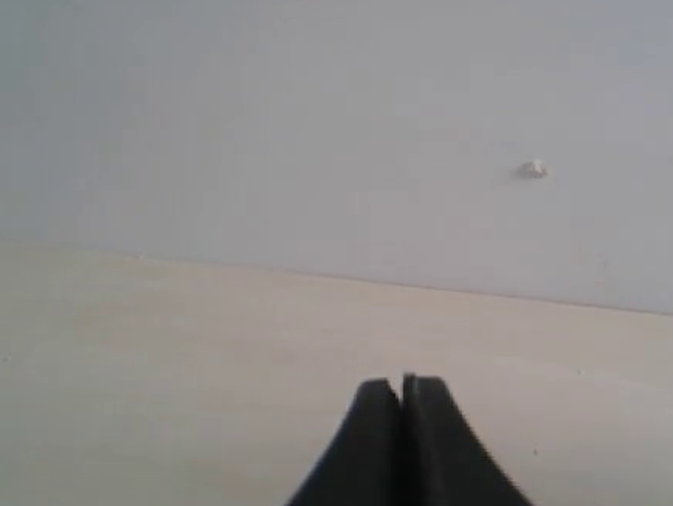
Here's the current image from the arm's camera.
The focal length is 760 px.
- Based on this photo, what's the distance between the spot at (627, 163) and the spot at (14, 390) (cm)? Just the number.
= 49.8
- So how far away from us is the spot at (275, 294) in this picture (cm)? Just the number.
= 66.3
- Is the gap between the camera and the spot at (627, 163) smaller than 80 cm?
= Yep.
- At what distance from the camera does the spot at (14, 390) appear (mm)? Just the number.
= 509
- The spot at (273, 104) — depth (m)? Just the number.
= 0.627
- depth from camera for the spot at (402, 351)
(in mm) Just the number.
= 595
